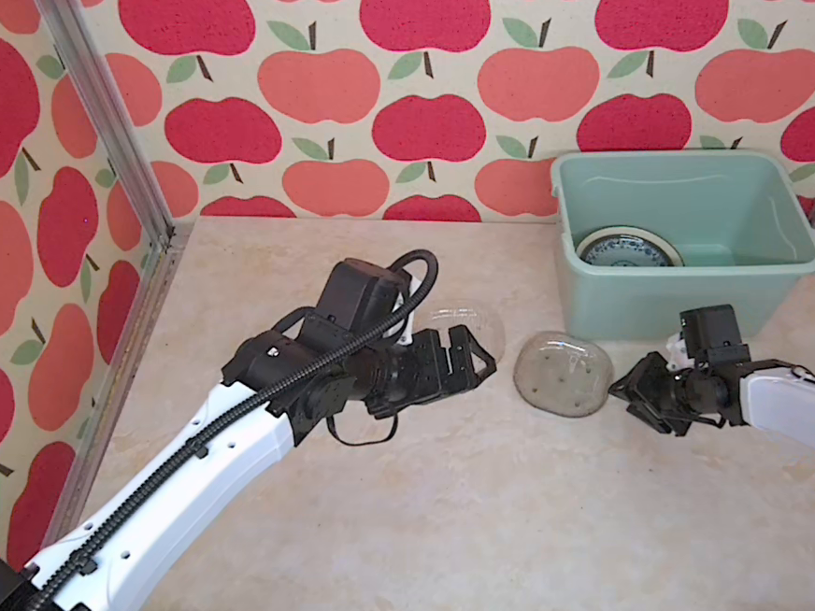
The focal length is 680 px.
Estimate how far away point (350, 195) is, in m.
1.22
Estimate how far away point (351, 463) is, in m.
0.95
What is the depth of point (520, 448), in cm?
96.5
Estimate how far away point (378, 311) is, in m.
0.59
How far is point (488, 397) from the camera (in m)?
1.02
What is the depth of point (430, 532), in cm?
89.3
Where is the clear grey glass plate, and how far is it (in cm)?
(559, 373), 104.7 cm
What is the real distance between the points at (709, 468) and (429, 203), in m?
0.64
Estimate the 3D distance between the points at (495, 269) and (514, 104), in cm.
27.7
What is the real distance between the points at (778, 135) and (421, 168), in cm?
59.6
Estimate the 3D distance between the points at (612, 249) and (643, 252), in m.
0.05
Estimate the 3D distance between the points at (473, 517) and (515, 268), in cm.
44.6
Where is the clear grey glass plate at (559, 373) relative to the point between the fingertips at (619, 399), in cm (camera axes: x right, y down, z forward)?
-7.5, -2.9, 6.9
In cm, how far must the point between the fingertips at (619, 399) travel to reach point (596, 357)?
9.1
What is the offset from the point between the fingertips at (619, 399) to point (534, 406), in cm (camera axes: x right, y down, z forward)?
-12.0, 1.2, 1.0
